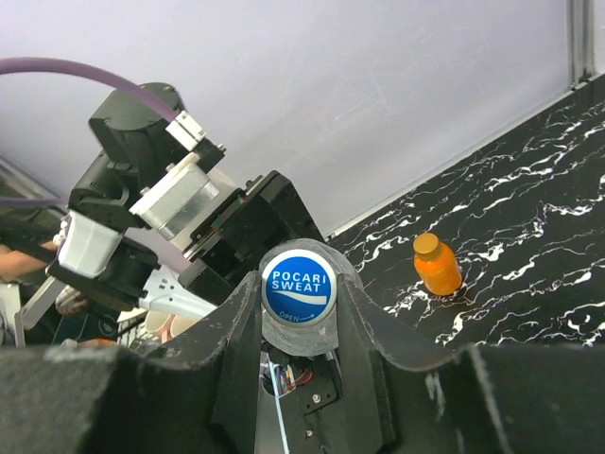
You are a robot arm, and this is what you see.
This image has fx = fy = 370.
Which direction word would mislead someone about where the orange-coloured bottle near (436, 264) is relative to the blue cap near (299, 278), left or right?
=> left
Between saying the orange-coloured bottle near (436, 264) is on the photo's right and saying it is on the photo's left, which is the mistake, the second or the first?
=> the second
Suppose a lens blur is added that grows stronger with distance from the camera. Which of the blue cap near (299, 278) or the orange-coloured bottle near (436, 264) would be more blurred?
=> the orange-coloured bottle
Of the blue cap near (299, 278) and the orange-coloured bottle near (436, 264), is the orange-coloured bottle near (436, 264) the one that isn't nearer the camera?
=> yes
